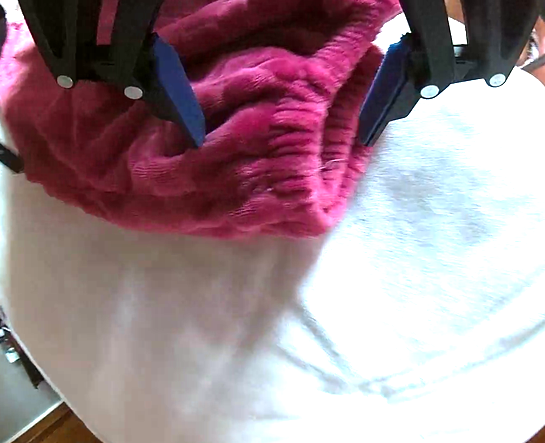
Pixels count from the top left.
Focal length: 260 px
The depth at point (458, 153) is 15.2 cm.
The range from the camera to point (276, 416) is 21.1 cm.
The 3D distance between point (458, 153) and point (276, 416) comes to 29.2 cm.
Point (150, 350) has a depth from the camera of 23.5 cm.
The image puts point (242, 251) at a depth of 20.9 cm.
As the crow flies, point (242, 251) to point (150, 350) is 16.2 cm.
